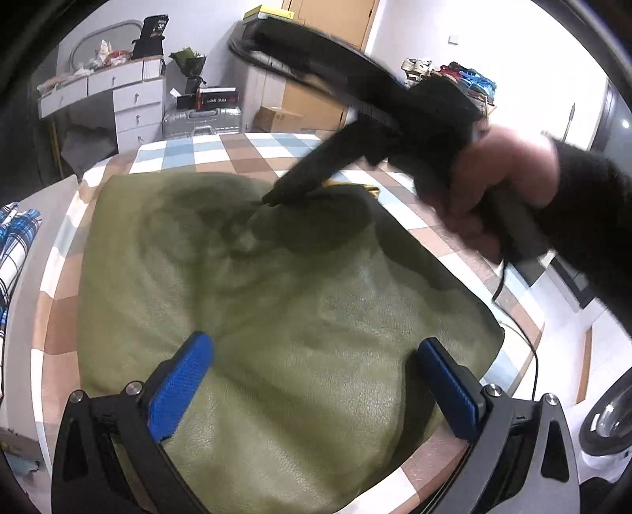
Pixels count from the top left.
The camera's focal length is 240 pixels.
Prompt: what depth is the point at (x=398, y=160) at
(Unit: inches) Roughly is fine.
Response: about 5 in

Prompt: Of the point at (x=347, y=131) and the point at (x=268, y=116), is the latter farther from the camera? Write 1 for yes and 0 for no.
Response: 1

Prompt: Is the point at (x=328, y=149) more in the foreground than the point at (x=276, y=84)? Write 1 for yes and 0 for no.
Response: 1

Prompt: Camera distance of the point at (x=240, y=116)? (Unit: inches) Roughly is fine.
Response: about 44 in

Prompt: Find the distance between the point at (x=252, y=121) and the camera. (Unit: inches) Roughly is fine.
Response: about 51 in

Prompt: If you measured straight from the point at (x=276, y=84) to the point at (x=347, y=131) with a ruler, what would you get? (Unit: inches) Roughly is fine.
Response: about 60 in

